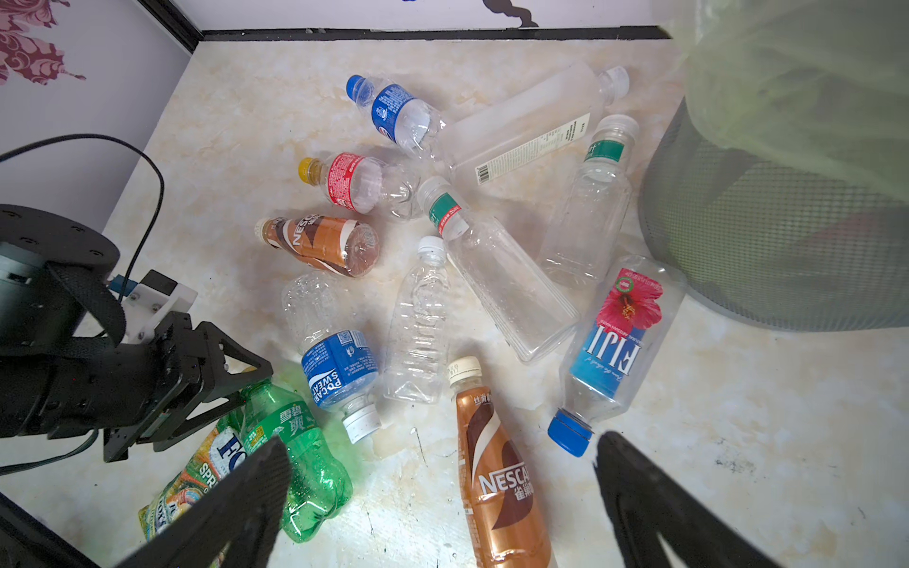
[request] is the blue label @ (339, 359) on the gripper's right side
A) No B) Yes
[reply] A)
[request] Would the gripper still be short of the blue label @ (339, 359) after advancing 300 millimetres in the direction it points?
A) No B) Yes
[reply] A)
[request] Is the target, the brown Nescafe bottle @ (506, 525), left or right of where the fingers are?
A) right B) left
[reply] A)
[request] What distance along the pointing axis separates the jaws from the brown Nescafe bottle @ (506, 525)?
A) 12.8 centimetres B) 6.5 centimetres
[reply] B)
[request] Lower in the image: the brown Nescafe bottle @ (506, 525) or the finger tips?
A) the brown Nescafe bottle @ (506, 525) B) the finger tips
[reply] A)
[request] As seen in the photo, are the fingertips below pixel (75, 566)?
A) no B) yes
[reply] A)
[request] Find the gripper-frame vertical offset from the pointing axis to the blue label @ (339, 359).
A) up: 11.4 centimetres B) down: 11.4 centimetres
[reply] B)
